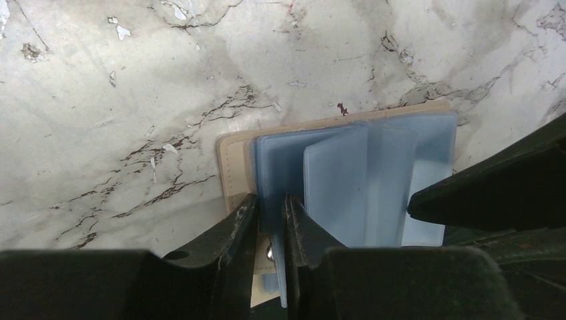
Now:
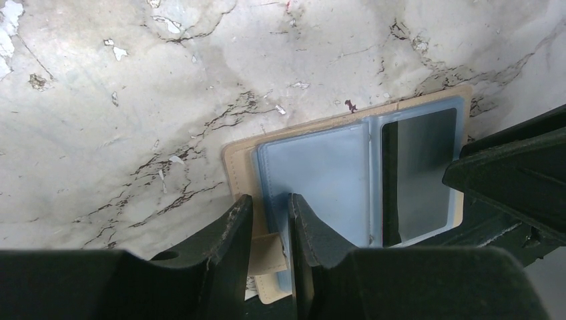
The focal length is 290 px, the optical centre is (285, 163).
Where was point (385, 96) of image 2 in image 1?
[374, 103]
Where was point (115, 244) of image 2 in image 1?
[95, 235]
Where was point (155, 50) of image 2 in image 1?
[159, 34]
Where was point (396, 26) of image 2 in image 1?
[386, 38]
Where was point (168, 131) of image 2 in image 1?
[165, 117]
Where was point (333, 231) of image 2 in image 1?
on the gripper
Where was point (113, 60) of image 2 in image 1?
[115, 39]
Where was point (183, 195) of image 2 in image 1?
[173, 186]
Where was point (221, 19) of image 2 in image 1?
[227, 11]
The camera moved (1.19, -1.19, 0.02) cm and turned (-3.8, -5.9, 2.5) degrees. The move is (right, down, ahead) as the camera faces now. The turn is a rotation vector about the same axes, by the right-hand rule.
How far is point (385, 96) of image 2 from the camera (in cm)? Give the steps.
Same point in image 1: (374, 103)
Lens distortion: small
Corrected for the turn = (374, 103) rotated by (3.8, 5.9, -2.5) degrees = (406, 75)
Disparity in x = 406 − 385 = 21 px
Pixels from centre = 406 − 285 = 121 px
Depth = (focal length × move right − pixels from centre × move ahead) / disparity = (290 × 1.19 − 121 × 0.02) / 21 = (345.1 − 2.42) / 21 = 342.68 / 21 = 16.3 cm
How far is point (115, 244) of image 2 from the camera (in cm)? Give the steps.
Same point in image 1: (95, 235)
Lens distortion: small
Corrected for the turn = (95, 235) rotated by (3.8, 5.9, -2.5) degrees = (140, 218)
Disparity in y = 218 − 244 = -26 px
Pixels from centre = 218 − 163 = 55 px
Depth = (focal length × move down − pixels from centre × move ahead) / disparity = (290 × (-1.19) − 55 × 0.02) / (-26) = (-345.1 − 1.1) / (-26) = -346.2 / (-26) = 13.3 cm
